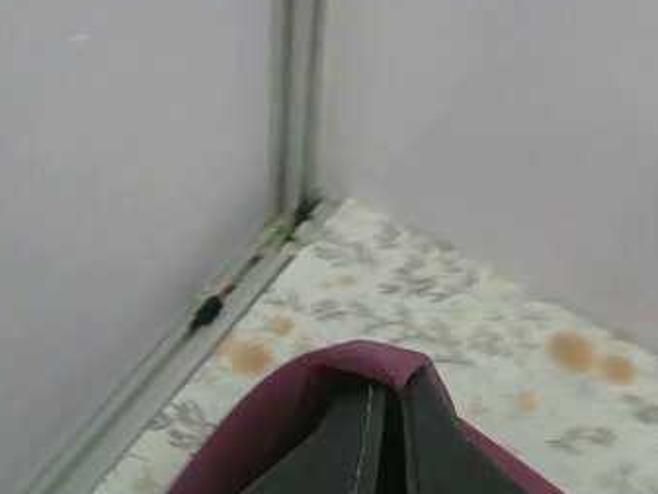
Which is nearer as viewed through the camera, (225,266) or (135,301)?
(135,301)

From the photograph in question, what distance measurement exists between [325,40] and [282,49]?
3.4 centimetres

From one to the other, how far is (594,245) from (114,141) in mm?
359

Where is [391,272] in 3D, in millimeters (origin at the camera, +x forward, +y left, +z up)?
(707, -54, -22)

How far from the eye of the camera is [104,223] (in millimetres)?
546

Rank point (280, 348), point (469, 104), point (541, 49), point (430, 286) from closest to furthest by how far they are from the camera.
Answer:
point (541, 49) → point (469, 104) → point (280, 348) → point (430, 286)

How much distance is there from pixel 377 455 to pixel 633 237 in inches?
21.83

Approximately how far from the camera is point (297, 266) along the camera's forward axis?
0.705 meters

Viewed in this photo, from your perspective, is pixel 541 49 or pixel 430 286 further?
pixel 430 286

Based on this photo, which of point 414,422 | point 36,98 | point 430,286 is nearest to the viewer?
point 414,422

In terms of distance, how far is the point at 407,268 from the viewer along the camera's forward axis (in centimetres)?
71.2

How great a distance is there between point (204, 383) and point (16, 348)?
14.8cm

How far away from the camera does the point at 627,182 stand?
576mm

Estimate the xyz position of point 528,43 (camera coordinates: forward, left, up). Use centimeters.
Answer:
(54.7, -13.2, 13.4)

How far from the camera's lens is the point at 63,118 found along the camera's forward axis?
18.21 inches

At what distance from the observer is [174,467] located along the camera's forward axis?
1.927 feet

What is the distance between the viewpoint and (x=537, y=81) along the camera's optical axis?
0.561m

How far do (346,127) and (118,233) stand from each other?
221 mm

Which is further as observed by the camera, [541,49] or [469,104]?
[469,104]

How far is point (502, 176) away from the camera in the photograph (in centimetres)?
63.9

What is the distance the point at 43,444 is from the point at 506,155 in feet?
1.291

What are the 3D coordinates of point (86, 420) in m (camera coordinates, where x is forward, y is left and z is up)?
(0.621, 0.173, -0.126)

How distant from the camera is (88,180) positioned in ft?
1.676
